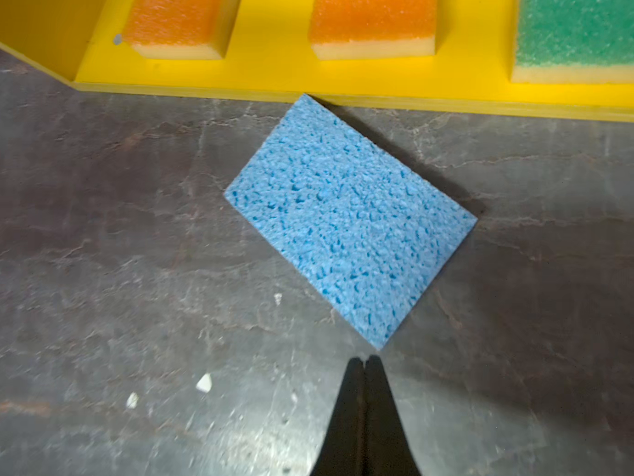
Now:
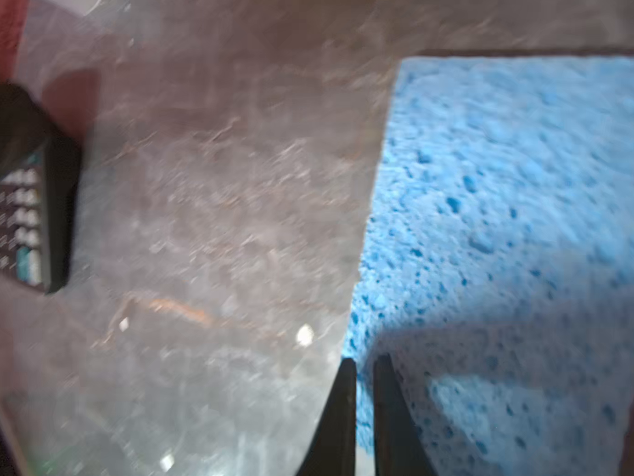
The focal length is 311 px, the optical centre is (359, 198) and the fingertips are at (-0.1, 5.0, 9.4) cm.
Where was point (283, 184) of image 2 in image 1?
[123, 288]
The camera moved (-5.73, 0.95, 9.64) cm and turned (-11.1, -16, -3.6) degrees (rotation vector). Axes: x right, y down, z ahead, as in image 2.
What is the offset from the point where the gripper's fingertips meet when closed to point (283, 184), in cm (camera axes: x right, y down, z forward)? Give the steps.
Same point in image 1: (123, 288)
Lens distortion: small
With the camera's turn undone = (123, 288) rotated by (11.1, 16, 3.6) degrees = (241, 207)
Shift in x = 241 - 283 = -42 px
Pixels from centre = 241 - 359 = -118 px
Depth = (focal length * move right - pixels from centre * move ahead) / shift = (311 * (-5.73) - (-118) * 9.64) / (-42) = (-1782.03 - (-1137.52)) / (-42) = -644.51 / (-42) = 15.3 cm
Right of the camera = (x - centre x) * depth / focal length = (283 - 359) * 15.3 / 311 = -3.7 cm
Down from the camera = (y - centre y) * depth / focal length = (184 - 198) * 15.3 / 311 = -0.7 cm
Offset = (right, down, depth) - fingertips = (-3.7, -0.7, 15.3) - (-0.1, 5.0, 9.4) = (-3.6, -5.7, 5.9) cm
If I closed now, would that point be between the fingertips? no
